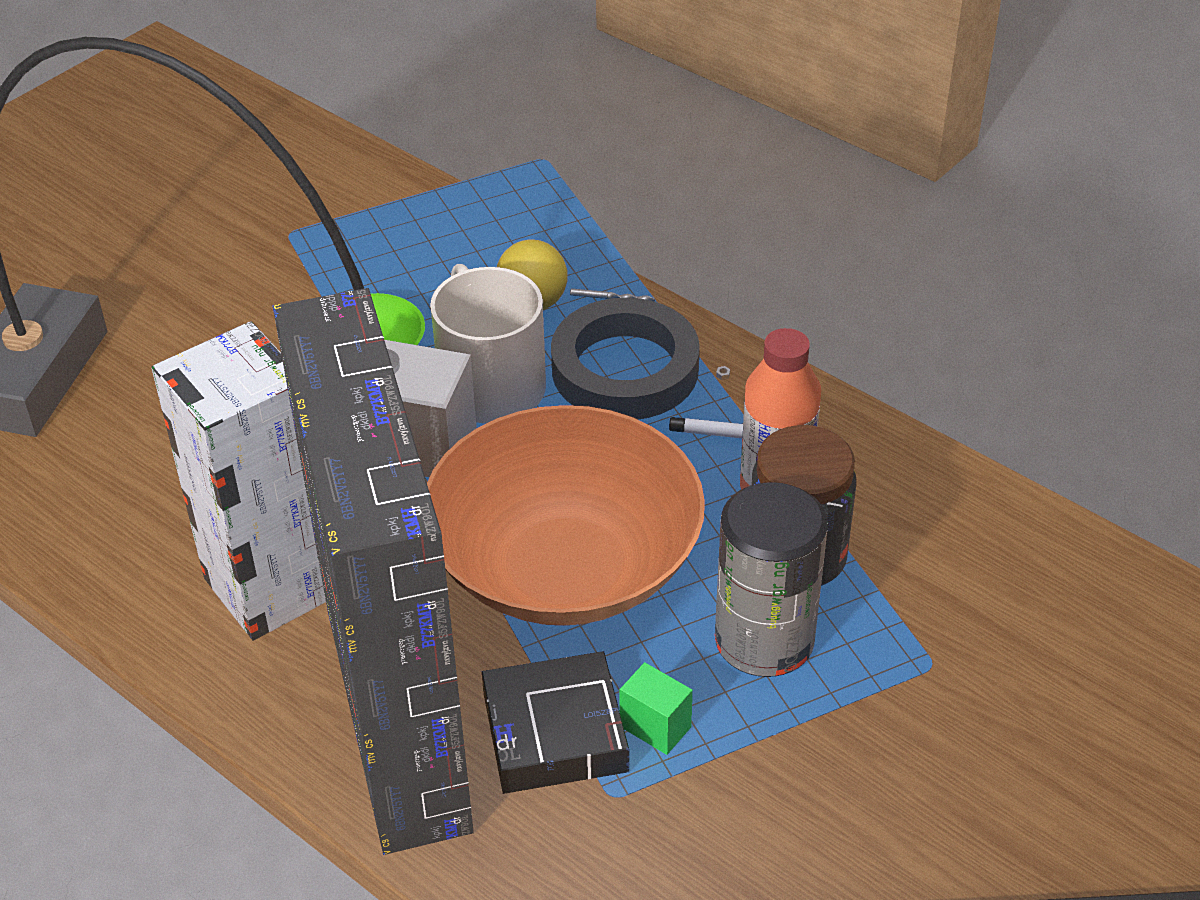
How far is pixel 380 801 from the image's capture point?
1.073 meters

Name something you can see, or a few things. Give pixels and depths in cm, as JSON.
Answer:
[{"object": "box", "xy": [555, 722], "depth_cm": 114.7}]

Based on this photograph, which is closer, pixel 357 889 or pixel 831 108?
pixel 357 889

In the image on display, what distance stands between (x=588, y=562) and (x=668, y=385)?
0.168m

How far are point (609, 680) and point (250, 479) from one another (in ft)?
0.847

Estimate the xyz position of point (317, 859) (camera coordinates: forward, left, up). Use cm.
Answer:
(195.9, 30.0, -43.5)

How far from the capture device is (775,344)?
1229 millimetres

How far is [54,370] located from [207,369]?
0.301 m

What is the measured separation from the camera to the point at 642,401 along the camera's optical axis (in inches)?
53.62

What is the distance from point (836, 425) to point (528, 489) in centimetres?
24.0

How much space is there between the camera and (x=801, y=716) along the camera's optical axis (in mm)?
1181

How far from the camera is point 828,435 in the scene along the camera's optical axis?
1220mm

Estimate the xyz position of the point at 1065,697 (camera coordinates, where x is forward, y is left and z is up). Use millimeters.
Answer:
(1190, -301, -160)

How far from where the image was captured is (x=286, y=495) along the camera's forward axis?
1.166 m

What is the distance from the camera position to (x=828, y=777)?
1149 mm

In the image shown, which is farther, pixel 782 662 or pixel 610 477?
pixel 610 477

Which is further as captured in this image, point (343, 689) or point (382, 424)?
point (343, 689)

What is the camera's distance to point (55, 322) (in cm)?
139.7
